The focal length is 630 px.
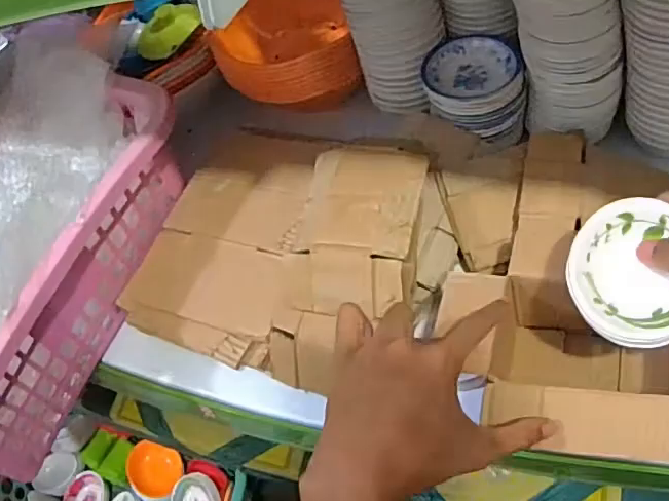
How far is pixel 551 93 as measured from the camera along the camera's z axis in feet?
1.675

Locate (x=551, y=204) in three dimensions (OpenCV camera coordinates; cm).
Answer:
(16.8, -3.5, 46.8)

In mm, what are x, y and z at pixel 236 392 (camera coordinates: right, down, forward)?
(-90, 120, 532)

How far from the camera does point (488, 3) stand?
579 millimetres

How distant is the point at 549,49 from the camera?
1.566ft

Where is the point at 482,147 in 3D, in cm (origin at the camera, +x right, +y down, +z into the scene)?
(12.9, -9.1, 54.1)

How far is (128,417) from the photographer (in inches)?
28.00

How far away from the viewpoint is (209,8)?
0.871 feet

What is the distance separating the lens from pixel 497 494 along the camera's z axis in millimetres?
545

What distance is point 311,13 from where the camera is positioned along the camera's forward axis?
2.320 feet

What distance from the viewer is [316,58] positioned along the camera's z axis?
606mm

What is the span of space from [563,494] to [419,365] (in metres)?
0.290

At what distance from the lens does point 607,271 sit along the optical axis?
0.359m

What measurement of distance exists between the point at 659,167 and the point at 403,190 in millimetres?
241
